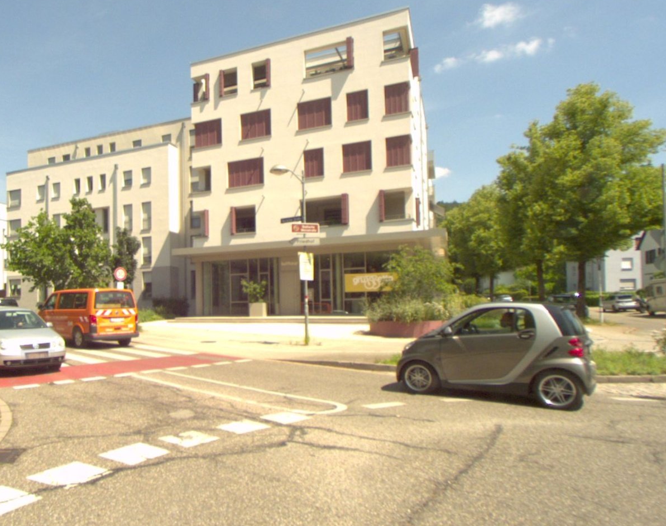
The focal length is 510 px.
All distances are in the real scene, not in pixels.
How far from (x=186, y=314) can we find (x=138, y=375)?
24626mm

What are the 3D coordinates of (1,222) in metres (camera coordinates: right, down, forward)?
(-38.34, -5.09, 51.78)

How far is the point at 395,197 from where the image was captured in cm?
3157

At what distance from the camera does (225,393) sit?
349 inches

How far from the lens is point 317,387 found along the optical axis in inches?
393

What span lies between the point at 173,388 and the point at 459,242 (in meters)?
62.7

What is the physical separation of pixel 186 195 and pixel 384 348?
93.7 feet

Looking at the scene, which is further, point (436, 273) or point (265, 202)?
point (265, 202)

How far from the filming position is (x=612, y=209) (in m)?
28.6

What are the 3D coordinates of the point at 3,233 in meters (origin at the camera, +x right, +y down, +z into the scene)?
(-38.25, -3.86, 51.94)

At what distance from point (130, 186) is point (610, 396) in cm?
3908

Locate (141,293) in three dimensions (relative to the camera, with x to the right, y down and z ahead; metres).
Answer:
(-15.73, 2.36, 39.16)

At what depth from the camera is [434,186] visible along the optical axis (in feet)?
157

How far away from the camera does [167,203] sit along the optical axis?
39.3m

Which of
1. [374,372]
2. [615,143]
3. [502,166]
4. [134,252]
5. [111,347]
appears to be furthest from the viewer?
[502,166]

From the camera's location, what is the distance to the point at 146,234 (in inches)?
1555

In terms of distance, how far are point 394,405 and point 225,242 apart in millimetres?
24127

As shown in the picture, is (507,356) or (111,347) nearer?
(507,356)

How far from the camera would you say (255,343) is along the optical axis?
707 inches

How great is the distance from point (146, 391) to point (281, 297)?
21305 mm

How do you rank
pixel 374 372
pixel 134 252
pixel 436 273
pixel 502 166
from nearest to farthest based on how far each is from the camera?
pixel 374 372
pixel 436 273
pixel 134 252
pixel 502 166

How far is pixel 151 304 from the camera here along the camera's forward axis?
1532 inches
